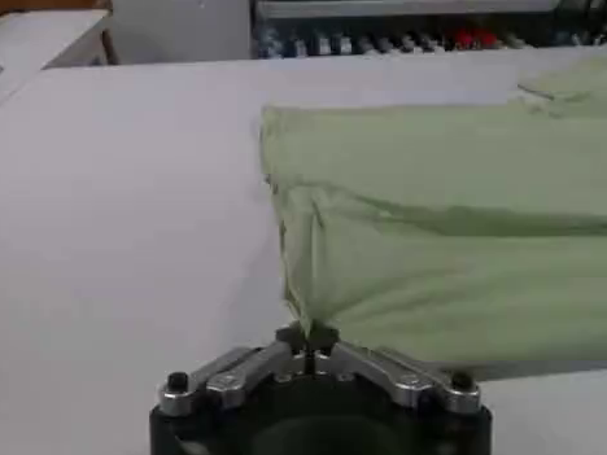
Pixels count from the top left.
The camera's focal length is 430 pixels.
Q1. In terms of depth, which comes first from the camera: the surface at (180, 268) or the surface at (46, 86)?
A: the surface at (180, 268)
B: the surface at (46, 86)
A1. A: the surface at (180, 268)

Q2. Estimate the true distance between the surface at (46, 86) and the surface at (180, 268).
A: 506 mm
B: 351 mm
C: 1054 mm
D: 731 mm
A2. B: 351 mm

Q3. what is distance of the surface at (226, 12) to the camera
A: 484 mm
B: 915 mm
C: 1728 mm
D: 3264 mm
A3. C: 1728 mm

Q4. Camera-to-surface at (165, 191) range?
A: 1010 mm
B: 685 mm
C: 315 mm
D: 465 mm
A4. C: 315 mm

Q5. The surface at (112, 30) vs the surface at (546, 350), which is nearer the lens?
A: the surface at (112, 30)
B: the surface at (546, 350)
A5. B: the surface at (546, 350)

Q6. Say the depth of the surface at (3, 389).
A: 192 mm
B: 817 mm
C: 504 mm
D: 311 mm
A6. A: 192 mm

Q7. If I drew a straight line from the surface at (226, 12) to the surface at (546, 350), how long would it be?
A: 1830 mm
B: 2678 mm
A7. A: 1830 mm

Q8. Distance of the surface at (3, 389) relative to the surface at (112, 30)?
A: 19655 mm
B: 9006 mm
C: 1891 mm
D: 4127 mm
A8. C: 1891 mm

